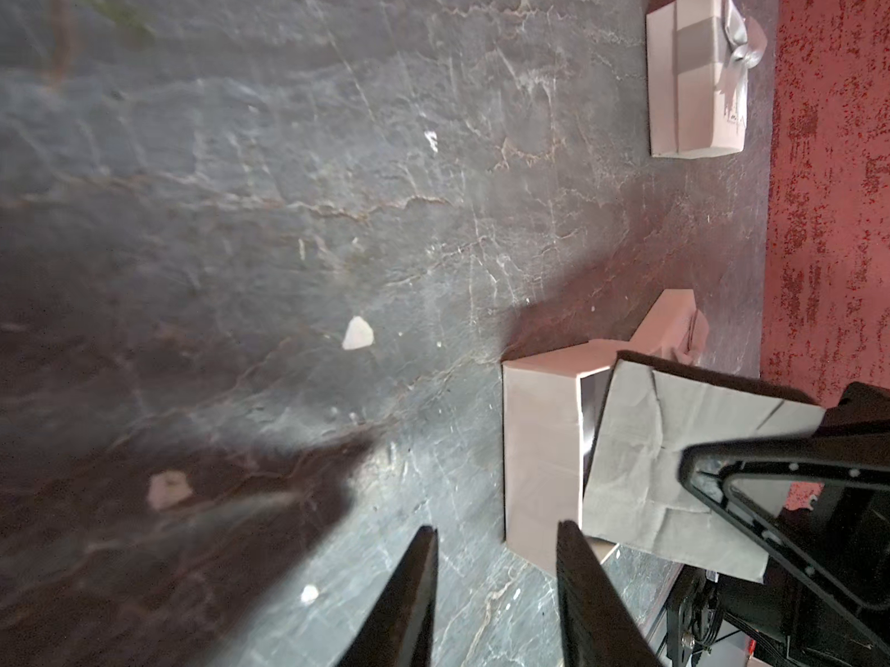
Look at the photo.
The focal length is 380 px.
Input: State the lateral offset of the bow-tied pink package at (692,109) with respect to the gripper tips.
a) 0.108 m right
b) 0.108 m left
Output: a) 0.108 m right
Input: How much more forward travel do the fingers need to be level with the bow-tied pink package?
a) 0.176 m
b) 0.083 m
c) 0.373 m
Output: a) 0.176 m
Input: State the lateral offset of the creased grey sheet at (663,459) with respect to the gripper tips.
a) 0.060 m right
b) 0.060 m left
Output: a) 0.060 m right
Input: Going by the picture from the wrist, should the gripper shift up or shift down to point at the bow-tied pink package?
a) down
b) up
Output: b) up
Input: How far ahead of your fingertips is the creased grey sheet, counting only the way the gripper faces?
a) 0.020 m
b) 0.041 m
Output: b) 0.041 m
